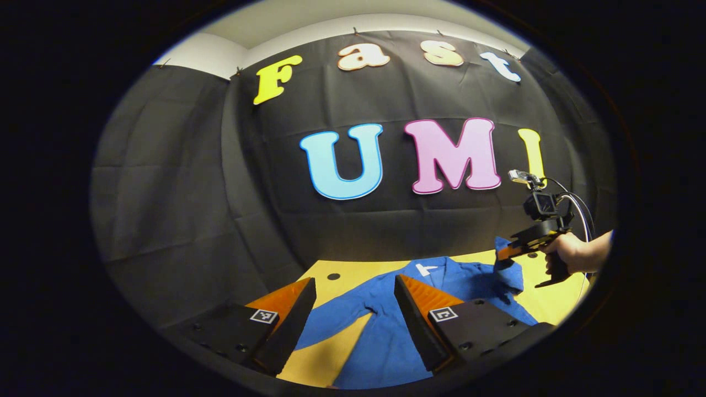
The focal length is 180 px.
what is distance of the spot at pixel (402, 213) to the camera around 26.8 in
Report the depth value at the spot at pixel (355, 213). around 29.2 in
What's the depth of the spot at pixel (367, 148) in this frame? around 25.4 in
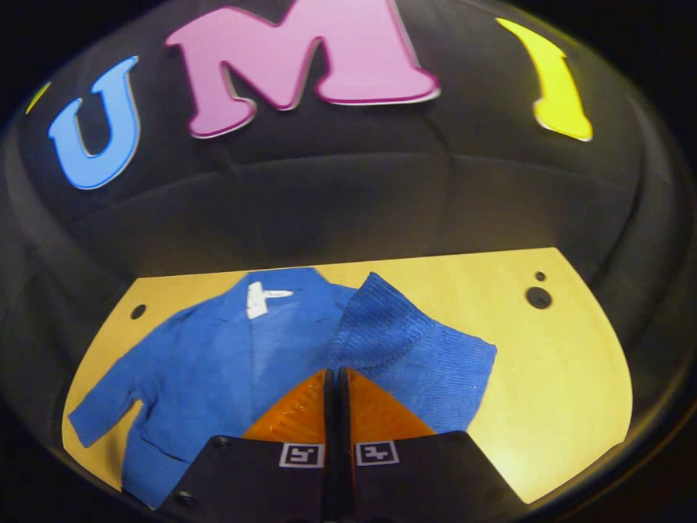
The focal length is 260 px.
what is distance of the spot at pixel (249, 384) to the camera around 10.6 in
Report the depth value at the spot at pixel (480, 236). around 16.7 in
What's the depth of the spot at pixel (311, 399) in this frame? around 4.0 in
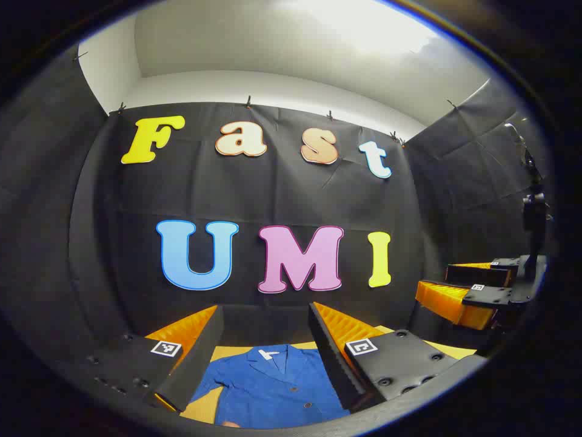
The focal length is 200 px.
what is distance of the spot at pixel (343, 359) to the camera around 2.6 in
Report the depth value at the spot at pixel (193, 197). around 29.5 in
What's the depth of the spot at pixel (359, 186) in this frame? around 40.5 in
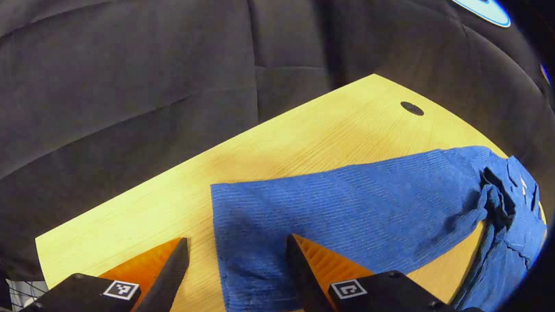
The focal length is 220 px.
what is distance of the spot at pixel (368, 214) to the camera around 6.7 in
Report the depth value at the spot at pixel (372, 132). around 10.8 in
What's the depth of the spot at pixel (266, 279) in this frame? around 4.7 in
